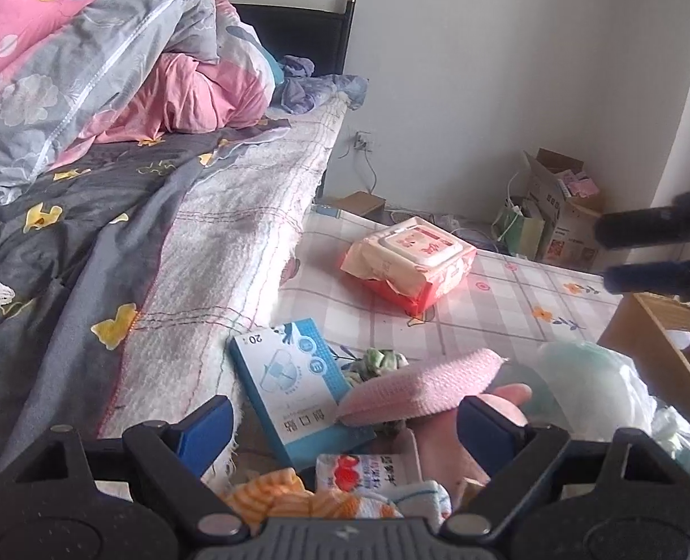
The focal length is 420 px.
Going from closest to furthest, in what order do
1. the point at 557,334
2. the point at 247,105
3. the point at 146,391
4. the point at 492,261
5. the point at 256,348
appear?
the point at 146,391 → the point at 256,348 → the point at 557,334 → the point at 492,261 → the point at 247,105

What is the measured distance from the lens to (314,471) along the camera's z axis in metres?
0.26

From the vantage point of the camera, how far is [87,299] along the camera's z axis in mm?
332

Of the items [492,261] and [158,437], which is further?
[492,261]

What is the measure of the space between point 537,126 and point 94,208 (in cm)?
197.8

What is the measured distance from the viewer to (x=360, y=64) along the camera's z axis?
5.764 feet

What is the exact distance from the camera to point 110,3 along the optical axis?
0.58 meters

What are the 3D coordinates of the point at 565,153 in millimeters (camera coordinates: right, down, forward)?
(1135, -666, 1899)

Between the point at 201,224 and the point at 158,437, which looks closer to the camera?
the point at 158,437

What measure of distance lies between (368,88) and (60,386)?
6.132 feet

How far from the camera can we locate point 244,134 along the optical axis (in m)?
0.96

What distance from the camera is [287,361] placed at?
1.025 feet

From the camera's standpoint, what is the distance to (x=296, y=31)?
5.315 feet

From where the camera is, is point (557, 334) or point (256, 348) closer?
point (256, 348)

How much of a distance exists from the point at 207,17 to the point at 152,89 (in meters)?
0.21

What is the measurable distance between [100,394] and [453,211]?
6.681 ft

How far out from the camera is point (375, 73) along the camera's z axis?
5.829ft

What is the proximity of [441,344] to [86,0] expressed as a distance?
116.3 centimetres

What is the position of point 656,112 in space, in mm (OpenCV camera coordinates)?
(1338, -748, 1345)

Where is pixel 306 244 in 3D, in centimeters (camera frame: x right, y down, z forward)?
(-5.2, -4.8, 57.7)

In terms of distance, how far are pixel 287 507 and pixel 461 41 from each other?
1992mm

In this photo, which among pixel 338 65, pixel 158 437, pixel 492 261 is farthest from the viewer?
pixel 338 65

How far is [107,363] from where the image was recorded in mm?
275
